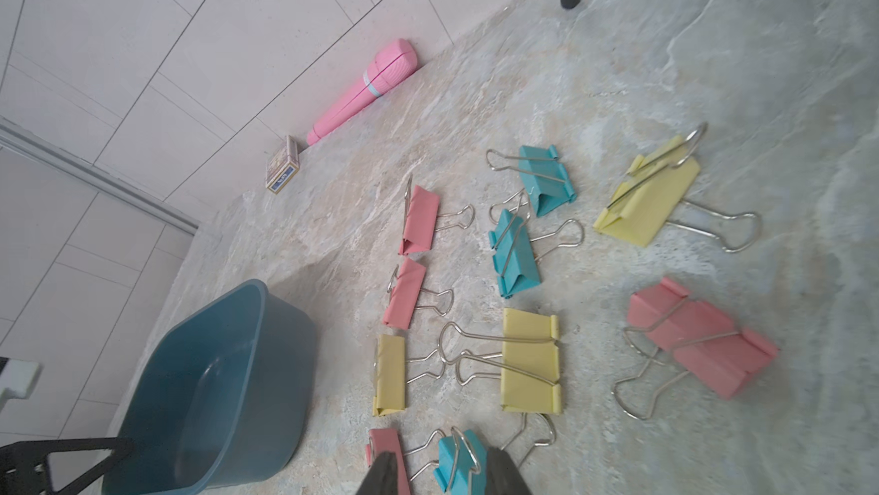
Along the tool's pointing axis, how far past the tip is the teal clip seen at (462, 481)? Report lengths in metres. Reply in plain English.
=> To be level with the teal clip seen at (462, 481), the gripper must still advance 0.051 metres.
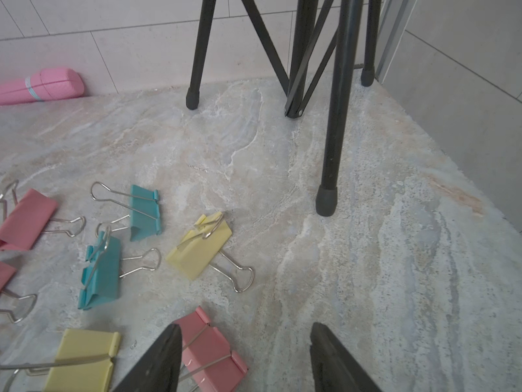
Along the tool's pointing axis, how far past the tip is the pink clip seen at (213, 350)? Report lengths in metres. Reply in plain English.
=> To be level with the pink clip seen at (213, 350), the gripper must still advance 0.024 metres.
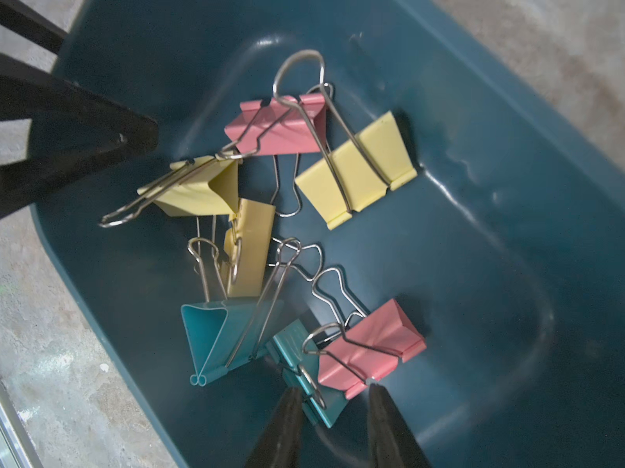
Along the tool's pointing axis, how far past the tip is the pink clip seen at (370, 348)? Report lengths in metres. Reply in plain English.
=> To be level with the pink clip seen at (370, 348), the gripper must still advance 0.028 metres.
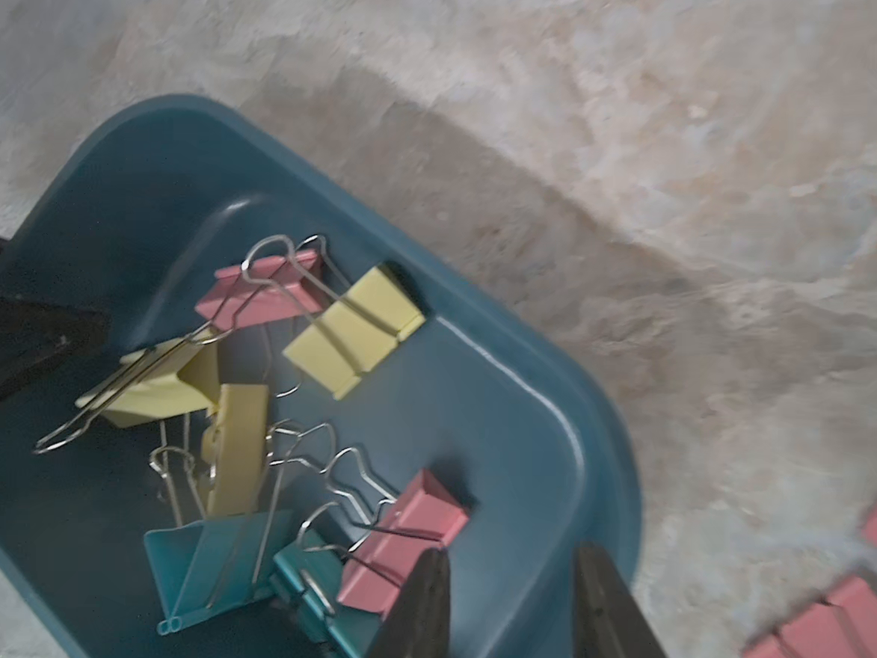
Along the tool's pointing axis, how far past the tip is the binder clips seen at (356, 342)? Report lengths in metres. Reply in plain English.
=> To be level with the binder clips seen at (356, 342), the gripper must still advance 0.117 metres.
